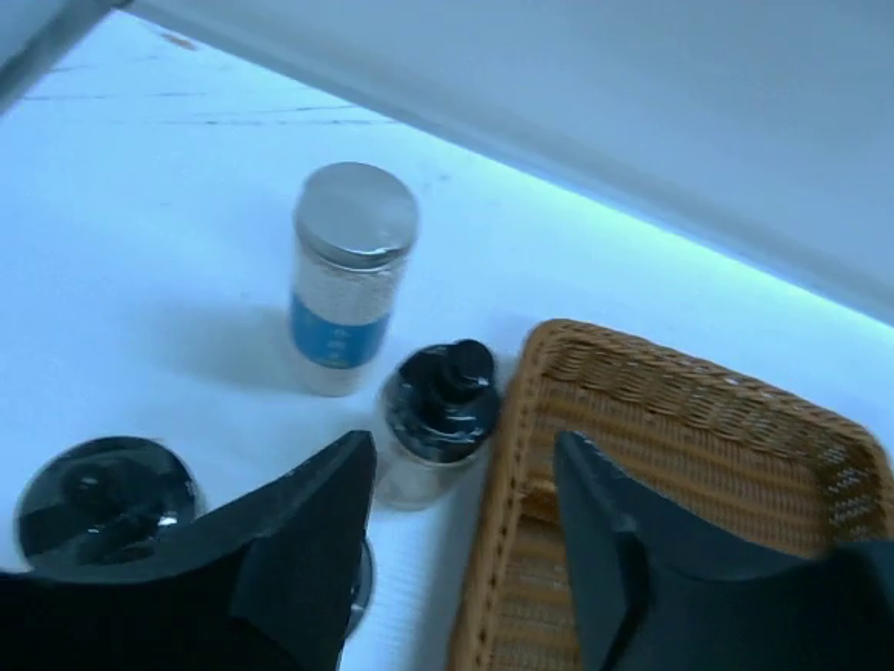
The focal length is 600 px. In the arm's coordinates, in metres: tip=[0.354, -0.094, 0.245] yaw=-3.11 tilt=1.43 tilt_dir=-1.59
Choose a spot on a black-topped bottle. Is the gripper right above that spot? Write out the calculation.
Black-topped bottle: pixel (439, 400)
Spot straight below the gripper: (340, 606)
Error right in the image ≈ 0.022 m
Error up in the image ≈ 0.076 m
Image right, in the arm's axes = (cos(yaw), sin(yaw)) = (cos(-3.11), sin(-3.11)) = (-1.000, -0.032)
Image up, in the arm's axes = (-sin(yaw), cos(yaw)) = (0.032, -1.000)
Move = error right × image right + error up × image up = 0.022 × (-1.000, -0.032) + 0.076 × (0.032, -1.000) = (-0.020, -0.077) m
Target = tip + move = (0.354, -0.094) + (-0.020, -0.077) = (0.334, -0.171) m
Distance to move = √((-0.020)² + (-0.077)²) = 0.080 m
Lined up (within 0.02 m)? 0.080 ≥ 0.02, so no
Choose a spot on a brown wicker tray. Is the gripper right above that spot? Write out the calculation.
Brown wicker tray: pixel (774, 468)
Spot straight below the gripper: (340, 606)
Error right in the image ≈ 0.318 m
Error up in the image ≈ 0.116 m
Image right, in the arm's axes = (cos(yaw), sin(yaw)) = (cos(-3.11), sin(-3.11)) = (-1.000, -0.032)
Image up, in the arm's axes = (-sin(yaw), cos(yaw)) = (0.032, -1.000)
Move = error right × image right + error up × image up = 0.318 × (-1.000, -0.032) + 0.116 × (0.032, -1.000) = (-0.314, -0.126) m
Target = tip + move = (0.354, -0.094) + (-0.314, -0.126) = (0.040, -0.220) m
Distance to move = √((-0.314)² + (-0.126)²) = 0.338 m
Lined up (within 0.02 m)? 0.338 ≥ 0.02, so no
